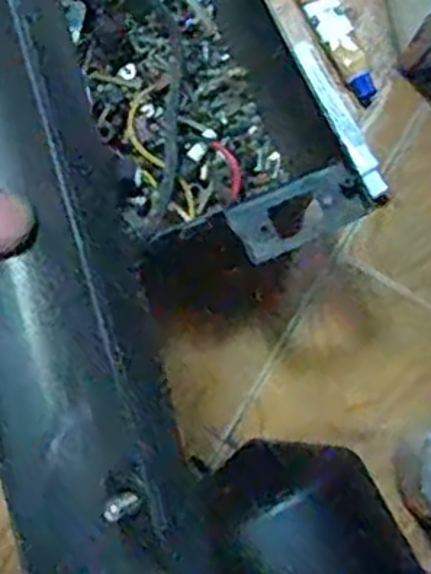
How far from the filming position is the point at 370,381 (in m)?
0.616

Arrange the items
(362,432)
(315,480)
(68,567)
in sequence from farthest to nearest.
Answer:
(362,432), (315,480), (68,567)

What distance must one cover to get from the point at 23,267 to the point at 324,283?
38.3 cm

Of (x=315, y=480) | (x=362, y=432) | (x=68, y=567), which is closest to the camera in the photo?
(x=68, y=567)

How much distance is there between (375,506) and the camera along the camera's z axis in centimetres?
51.9

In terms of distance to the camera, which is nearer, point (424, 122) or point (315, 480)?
point (315, 480)

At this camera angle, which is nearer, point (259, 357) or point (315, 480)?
point (315, 480)

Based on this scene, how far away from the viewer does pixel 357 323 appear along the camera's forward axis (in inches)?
24.49

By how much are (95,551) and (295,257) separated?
1.234 feet

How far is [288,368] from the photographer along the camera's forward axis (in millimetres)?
615

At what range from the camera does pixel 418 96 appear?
0.642 meters

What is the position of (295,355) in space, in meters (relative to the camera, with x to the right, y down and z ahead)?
(0.054, 0.045, 0.617)

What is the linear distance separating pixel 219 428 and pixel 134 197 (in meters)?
0.165

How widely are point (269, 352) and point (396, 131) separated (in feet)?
0.604

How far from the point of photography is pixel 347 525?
19.81 inches

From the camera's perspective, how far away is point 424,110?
64.2 cm

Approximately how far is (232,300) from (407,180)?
0.499 ft

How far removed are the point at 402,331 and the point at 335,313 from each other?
0.151 ft

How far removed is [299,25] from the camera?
0.639 metres

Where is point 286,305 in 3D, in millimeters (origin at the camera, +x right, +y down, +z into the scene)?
(49, 11, 621)

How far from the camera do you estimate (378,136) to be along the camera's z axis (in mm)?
634

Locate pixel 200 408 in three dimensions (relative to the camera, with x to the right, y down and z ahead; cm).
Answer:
(-1.0, 7.9, 60.3)
